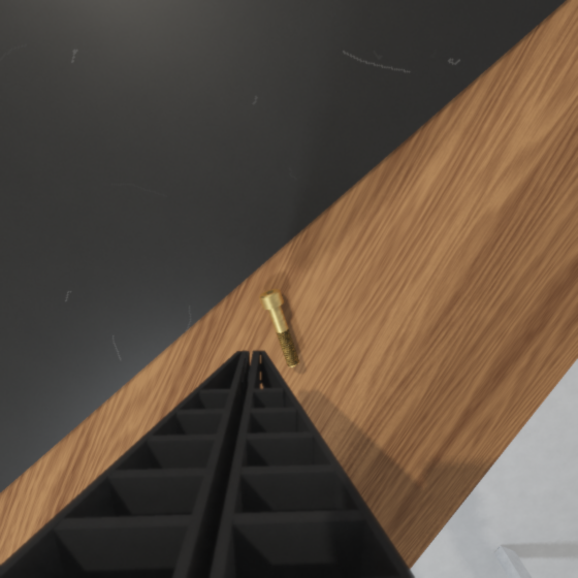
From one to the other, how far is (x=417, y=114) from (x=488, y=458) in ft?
0.54

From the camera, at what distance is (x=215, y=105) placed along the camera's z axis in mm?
122

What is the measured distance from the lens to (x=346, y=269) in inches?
5.50

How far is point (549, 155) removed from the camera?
0.13m

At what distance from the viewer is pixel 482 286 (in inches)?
5.59

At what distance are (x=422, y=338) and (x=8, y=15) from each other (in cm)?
20.0

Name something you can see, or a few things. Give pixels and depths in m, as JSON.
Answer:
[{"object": "bolt", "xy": [280, 324], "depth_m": 0.138}]

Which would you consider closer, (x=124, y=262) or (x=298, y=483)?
(x=298, y=483)

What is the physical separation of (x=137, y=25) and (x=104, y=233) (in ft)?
0.25

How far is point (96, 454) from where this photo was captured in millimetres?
163

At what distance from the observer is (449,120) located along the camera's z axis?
0.410ft

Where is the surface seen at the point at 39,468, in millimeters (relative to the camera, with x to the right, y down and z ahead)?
(-125, 90, 165)

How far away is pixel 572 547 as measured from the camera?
1.31 m

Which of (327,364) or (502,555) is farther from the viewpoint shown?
(502,555)

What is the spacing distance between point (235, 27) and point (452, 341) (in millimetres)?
152

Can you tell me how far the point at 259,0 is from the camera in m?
0.11

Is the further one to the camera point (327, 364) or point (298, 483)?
point (327, 364)

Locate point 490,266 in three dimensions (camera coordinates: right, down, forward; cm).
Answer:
(8.6, -0.9, 14.0)
